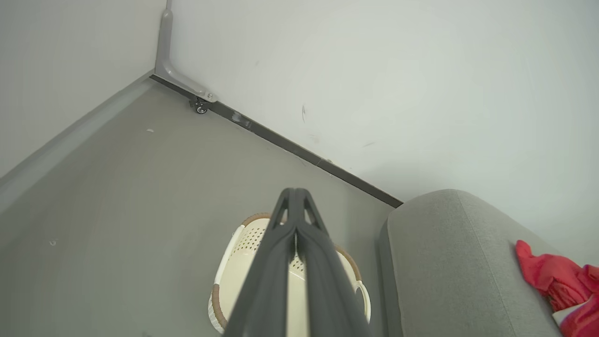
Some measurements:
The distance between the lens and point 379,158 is 918 millimetres.
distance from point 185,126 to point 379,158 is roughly 721 millimetres
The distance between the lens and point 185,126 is 765 millimetres.
